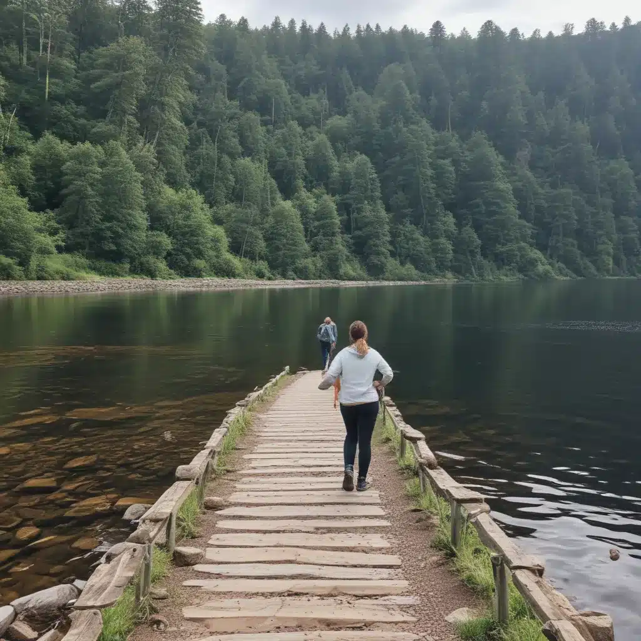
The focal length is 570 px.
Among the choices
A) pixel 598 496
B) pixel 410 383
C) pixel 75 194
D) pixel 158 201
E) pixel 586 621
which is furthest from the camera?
pixel 158 201

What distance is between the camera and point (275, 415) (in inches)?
509

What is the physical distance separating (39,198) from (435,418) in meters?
60.3

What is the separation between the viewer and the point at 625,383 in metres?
19.9

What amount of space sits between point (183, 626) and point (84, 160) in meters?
64.4

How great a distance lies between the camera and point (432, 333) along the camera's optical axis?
3266 centimetres

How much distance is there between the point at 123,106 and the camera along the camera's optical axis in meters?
72.4

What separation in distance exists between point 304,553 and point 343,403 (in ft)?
6.44

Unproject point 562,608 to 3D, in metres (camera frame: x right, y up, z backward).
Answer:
(1.59, -1.89, -3.73)

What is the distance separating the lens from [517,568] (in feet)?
13.6

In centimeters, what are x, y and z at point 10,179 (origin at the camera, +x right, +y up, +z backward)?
(-3185, 1453, -5856)

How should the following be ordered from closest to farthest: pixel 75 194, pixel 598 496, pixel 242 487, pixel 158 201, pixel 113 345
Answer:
pixel 242 487 < pixel 598 496 < pixel 113 345 < pixel 75 194 < pixel 158 201

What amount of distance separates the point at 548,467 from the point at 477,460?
1.36 m

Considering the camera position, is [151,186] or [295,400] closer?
[295,400]

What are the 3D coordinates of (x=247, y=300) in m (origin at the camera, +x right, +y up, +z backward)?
(-6.70, 1.81, -52.28)

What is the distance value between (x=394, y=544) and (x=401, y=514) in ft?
2.77

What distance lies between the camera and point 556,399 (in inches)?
693

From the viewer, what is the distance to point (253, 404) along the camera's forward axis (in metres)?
13.5

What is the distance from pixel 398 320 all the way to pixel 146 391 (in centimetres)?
2361

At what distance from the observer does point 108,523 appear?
8062 millimetres

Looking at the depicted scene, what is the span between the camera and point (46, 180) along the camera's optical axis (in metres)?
63.2

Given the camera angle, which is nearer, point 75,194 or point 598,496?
point 598,496
